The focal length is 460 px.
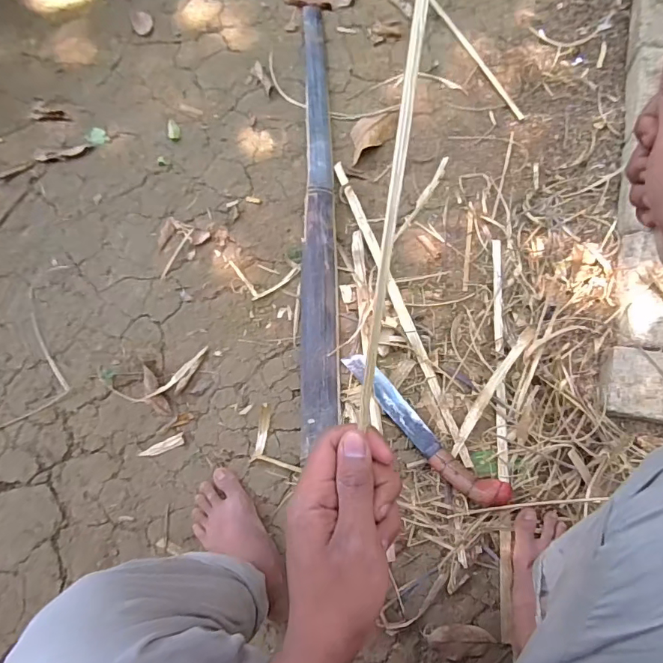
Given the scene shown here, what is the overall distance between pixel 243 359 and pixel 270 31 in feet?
2.725

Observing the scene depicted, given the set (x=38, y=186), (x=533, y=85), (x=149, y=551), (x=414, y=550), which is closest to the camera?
(x=414, y=550)

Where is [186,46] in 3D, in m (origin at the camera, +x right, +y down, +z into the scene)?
(-0.321, -0.655, 1.250)

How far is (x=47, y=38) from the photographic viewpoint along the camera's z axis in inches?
52.58

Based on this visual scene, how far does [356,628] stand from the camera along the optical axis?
220 millimetres

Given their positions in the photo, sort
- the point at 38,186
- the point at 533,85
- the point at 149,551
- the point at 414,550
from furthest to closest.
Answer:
the point at 38,186 → the point at 533,85 → the point at 149,551 → the point at 414,550

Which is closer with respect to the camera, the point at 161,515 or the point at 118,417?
the point at 161,515

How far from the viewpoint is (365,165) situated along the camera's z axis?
0.998 metres

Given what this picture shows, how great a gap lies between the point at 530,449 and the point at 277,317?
0.501 metres

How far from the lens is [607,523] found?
0.357 meters

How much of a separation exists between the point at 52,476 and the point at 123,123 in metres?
0.769

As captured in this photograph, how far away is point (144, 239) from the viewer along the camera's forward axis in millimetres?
1014

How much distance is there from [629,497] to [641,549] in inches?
1.81

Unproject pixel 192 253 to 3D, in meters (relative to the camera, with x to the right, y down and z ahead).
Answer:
(-0.259, -0.140, 0.974)

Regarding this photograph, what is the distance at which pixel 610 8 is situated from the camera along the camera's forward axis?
107.6cm

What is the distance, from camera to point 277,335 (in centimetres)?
85.8

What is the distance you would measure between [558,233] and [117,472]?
0.894 metres

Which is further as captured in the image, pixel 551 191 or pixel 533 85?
pixel 533 85

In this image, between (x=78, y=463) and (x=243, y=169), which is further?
(x=243, y=169)

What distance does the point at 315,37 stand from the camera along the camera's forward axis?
1.177 m

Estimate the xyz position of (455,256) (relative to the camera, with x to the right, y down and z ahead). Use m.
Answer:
(0.238, -0.134, 0.859)

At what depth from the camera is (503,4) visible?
3.778 feet

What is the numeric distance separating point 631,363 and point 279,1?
1177 mm
